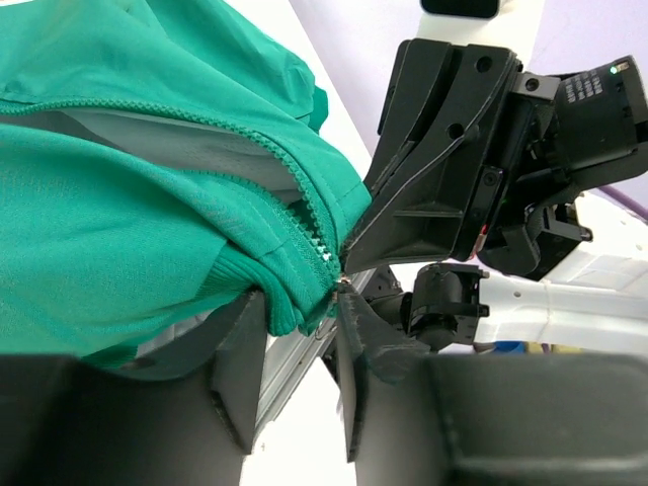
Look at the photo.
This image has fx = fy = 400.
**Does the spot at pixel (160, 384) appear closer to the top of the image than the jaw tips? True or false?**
False.

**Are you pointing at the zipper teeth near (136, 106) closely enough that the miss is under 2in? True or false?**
False.

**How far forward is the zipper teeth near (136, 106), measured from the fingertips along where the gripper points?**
About 4.9cm along the axis.

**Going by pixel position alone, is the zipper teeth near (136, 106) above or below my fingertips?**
In the shot, the zipper teeth near (136, 106) is above the fingertips.

